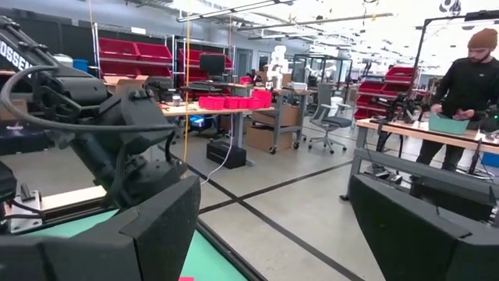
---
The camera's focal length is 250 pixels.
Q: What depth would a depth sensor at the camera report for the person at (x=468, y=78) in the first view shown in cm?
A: Approx. 210 centimetres.
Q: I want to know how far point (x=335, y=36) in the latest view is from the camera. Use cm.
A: Approx. 520 centimetres.
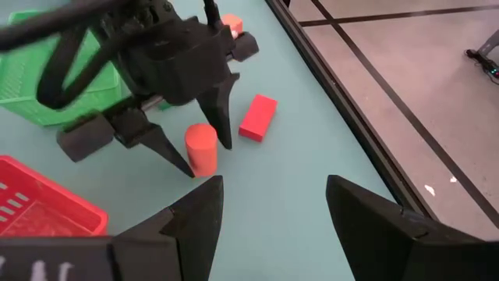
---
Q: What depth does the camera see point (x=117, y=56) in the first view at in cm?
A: Approx. 372 centimetres.
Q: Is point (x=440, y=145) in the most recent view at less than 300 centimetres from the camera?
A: Yes.
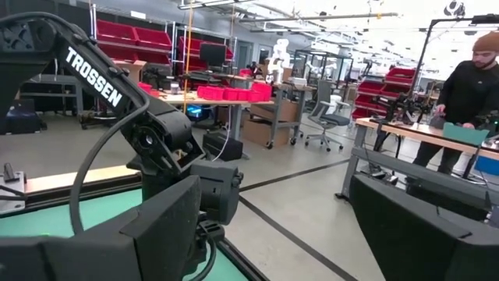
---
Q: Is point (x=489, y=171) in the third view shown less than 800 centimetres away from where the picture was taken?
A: Yes.
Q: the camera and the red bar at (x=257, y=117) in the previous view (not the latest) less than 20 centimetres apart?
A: No.
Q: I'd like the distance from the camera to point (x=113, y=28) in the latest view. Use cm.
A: Approx. 358 centimetres.
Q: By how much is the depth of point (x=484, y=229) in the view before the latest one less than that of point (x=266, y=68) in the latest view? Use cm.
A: 227 centimetres.
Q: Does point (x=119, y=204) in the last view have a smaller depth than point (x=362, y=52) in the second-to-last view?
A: Yes.
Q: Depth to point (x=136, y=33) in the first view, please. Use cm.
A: Approx. 413 centimetres.
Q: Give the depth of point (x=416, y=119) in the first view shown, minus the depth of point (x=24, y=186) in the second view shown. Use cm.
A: 242 centimetres.
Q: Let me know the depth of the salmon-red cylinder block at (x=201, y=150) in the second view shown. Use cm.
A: Approx. 22 centimetres.
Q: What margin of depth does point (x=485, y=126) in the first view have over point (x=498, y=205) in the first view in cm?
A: Approx. 33 centimetres.
